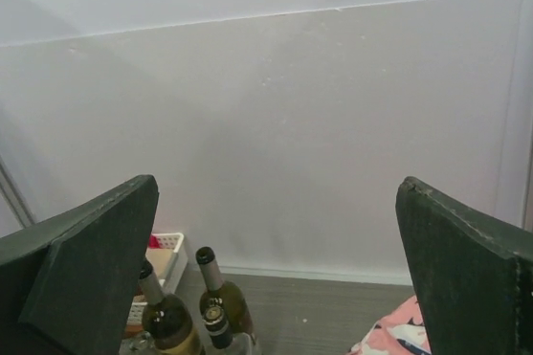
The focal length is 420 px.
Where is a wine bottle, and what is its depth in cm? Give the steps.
Position in the image: (166, 321)
Opposite edges: (142, 323), (183, 302)
Apparent size = √((183 − 142)² + (323 − 302)²) = 46 px
Real size ≈ 6.9 cm
Distance from the camera = focal length × real size ÷ apparent size = 420 × 6.9 ÷ 46 = 63.0 cm
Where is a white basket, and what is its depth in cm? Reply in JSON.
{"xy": [172, 240], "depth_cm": 101.5}
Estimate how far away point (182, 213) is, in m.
0.98
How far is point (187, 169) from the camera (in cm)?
90.5
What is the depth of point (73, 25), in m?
0.79
